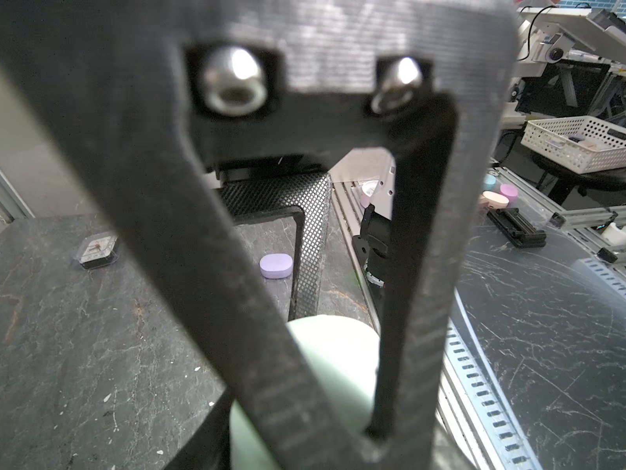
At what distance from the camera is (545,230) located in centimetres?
59.1

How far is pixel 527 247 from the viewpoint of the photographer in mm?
550

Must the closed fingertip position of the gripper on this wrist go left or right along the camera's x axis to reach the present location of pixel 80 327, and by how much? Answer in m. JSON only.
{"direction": "left", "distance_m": 0.355}

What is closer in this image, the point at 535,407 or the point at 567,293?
the point at 535,407

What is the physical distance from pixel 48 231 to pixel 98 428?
44.4cm

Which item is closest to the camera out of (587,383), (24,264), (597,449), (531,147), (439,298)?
(439,298)

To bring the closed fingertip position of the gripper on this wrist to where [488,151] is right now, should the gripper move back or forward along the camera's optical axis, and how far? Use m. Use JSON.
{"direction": "back", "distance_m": 0.056}

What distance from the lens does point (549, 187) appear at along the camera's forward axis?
1.08 m

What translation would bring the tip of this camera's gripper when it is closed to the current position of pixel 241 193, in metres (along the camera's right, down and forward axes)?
(-0.031, -0.062, 0.010)

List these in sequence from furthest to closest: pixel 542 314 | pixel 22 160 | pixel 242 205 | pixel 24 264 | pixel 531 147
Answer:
pixel 531 147
pixel 22 160
pixel 24 264
pixel 542 314
pixel 242 205

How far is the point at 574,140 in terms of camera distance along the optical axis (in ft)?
3.30

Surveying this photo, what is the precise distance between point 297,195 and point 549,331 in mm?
516

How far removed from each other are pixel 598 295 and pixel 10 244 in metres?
1.12

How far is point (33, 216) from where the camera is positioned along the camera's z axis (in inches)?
25.66

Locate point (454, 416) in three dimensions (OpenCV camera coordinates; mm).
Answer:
(179, 213, 335)

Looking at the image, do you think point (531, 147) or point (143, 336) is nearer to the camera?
point (143, 336)

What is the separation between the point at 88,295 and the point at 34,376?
0.12m

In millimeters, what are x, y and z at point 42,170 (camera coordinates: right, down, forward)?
(-599, -136, 600)

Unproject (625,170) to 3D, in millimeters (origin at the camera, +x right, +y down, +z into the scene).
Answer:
(1104, -212, 873)

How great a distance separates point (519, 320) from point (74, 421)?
0.64m

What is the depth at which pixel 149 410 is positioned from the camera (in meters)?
0.34

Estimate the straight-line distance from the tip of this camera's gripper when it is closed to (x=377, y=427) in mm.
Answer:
53

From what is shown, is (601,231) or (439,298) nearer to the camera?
(439,298)

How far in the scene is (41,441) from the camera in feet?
1.05

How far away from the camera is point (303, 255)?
11.1 cm

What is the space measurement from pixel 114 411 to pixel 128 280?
20.9 centimetres

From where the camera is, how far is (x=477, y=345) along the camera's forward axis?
15.75 inches
